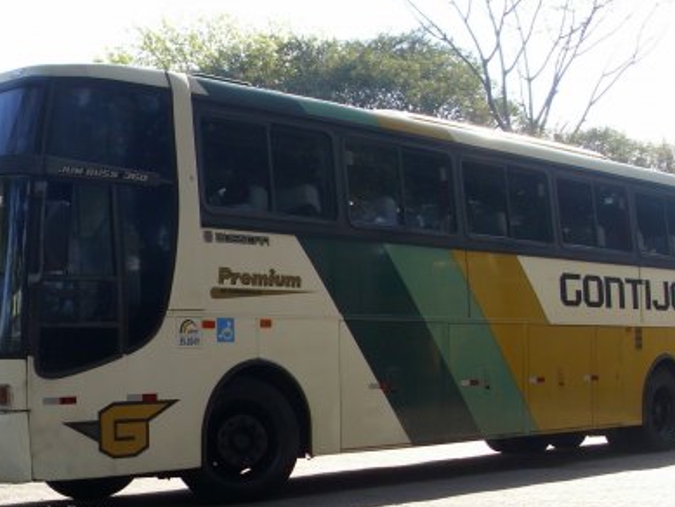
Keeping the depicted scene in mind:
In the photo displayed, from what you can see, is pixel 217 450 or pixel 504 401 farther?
pixel 504 401

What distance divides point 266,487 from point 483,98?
35.0 m

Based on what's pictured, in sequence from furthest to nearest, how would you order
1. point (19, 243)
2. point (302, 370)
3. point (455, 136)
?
point (455, 136)
point (302, 370)
point (19, 243)

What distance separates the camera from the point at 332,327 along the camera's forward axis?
12329mm

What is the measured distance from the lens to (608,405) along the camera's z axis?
656 inches

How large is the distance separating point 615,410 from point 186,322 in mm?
7716

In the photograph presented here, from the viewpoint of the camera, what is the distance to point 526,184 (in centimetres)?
1555

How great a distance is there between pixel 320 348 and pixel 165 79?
9.35 ft

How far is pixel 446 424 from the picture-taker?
13629 mm

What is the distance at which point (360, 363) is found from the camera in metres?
12.6

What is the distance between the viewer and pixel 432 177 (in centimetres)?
1400

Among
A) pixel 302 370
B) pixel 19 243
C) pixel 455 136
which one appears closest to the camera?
pixel 19 243

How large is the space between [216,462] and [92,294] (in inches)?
77.9

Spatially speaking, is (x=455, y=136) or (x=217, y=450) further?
(x=455, y=136)

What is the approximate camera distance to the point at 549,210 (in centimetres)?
1590

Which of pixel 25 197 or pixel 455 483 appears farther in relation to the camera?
pixel 455 483

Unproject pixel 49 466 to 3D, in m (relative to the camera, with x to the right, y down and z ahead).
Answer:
(-2.11, 1.56, 9.68)

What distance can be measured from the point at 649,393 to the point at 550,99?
17.8 meters

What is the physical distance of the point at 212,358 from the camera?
36.1ft

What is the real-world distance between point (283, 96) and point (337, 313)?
6.74ft

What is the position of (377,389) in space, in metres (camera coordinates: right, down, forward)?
(0.38, 1.30, 12.76)

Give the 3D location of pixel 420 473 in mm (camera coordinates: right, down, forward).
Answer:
(946, 2495, 15227)

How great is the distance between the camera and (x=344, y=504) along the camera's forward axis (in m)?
11.4
